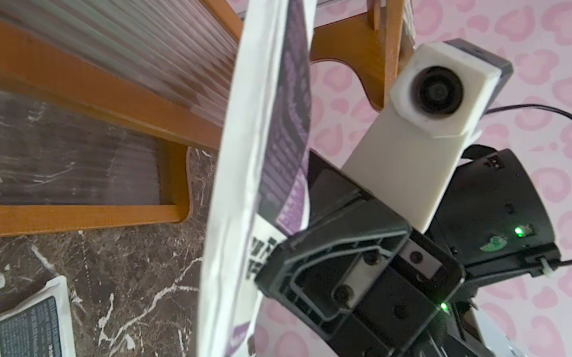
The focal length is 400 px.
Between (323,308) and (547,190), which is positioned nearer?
(323,308)

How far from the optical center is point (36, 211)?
0.902ft

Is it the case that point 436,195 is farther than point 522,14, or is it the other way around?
point 522,14

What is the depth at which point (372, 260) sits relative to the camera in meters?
0.19

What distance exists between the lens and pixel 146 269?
1.473 feet

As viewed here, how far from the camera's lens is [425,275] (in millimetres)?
199

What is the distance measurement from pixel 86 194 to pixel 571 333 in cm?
81.1

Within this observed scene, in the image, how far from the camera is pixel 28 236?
0.951 ft

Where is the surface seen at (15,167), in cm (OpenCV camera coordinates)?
(-21.5, -0.8, 28.0)

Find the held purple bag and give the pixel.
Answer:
(272, 120)

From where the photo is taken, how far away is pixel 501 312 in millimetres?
804

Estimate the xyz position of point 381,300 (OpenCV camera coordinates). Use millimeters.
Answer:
(40, 50, 192)

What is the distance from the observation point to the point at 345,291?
183 mm

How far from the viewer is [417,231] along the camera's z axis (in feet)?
0.66

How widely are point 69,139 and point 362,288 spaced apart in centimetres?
29.6

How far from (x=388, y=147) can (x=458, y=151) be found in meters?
0.03

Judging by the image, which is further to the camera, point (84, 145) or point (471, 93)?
point (84, 145)

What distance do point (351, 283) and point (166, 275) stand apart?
36.5cm
